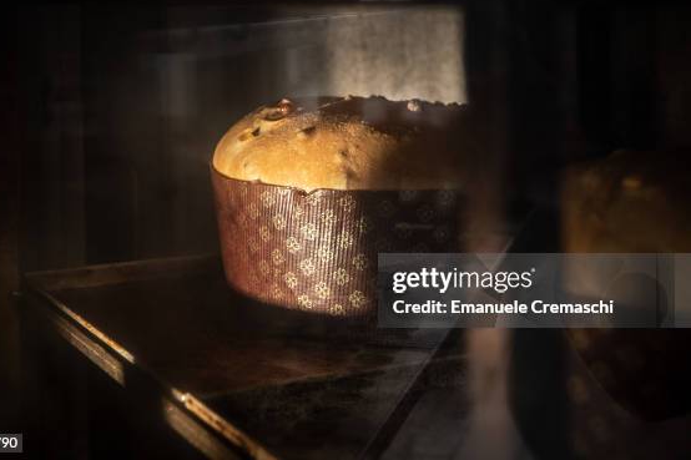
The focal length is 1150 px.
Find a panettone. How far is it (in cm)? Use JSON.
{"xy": [334, 197], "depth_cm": 90.7}
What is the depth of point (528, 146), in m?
1.02
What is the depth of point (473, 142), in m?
0.97
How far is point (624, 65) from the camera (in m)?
0.94
